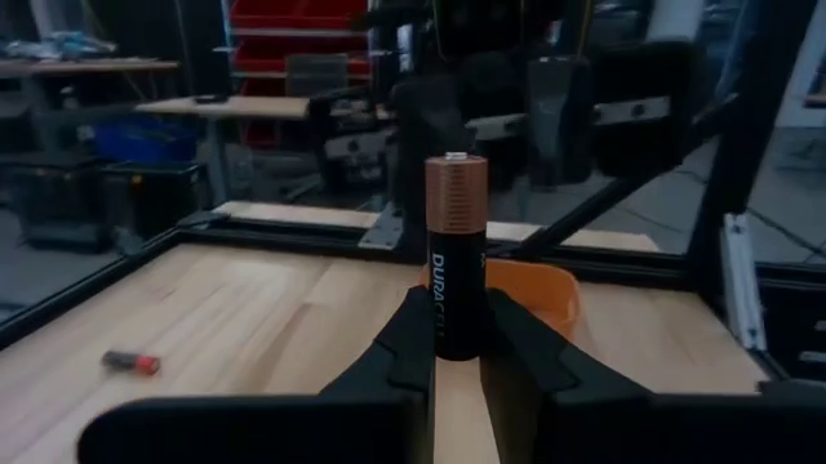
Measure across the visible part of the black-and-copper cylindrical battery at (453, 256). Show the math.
Real size ≈ 1.2 cm
Opposite edges: (429, 257), (485, 256)
Size in pixels = √((485 - 429)² + (257 - 256)²) = 56 px
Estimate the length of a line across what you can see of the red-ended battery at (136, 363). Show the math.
Real size ≈ 5.4 cm
Opposite edges: (102, 358), (159, 367)
Size in pixels = √((159 - 102)² + (367 - 358)²) = 58 px
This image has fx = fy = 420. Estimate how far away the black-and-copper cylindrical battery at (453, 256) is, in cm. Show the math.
Depth = focal length × real size / size in pixels = 420 × 1.2 / 56 = 9.0 cm
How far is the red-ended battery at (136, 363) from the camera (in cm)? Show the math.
Depth = focal length × real size / size in pixels = 420 × 5.4 / 58 = 39.1 cm
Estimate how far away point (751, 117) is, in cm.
43.7
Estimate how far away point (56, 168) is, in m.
2.296
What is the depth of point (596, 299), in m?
0.506
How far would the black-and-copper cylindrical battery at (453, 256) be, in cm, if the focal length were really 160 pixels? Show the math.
Depth = focal length × real size / size in pixels = 160 × 1.2 / 56 = 3.4 cm
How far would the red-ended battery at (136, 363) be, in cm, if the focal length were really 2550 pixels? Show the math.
Depth = focal length × real size / size in pixels = 2550 × 5.4 / 58 = 237.4 cm
